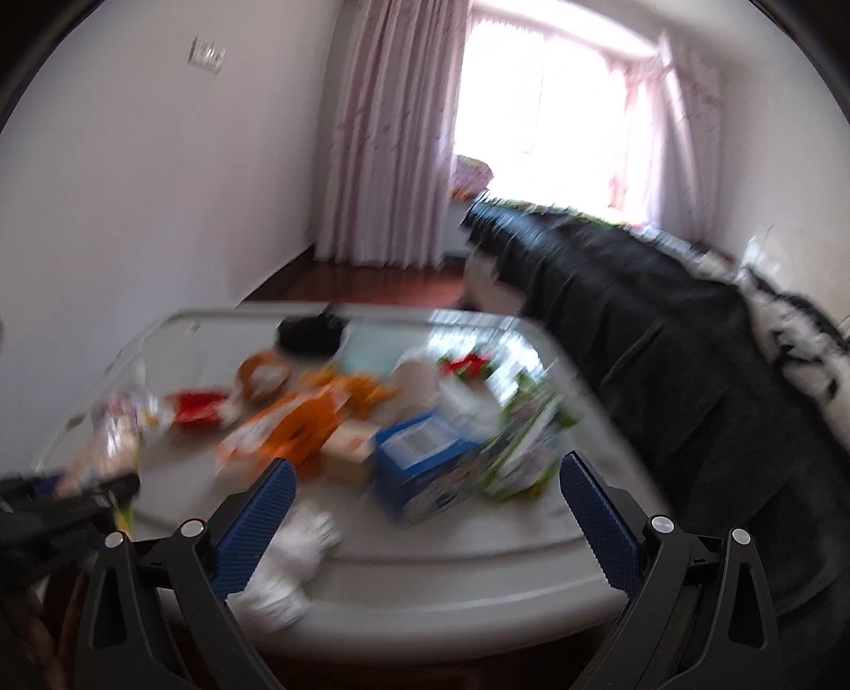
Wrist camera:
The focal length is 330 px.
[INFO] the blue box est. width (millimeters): 77
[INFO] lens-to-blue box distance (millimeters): 204
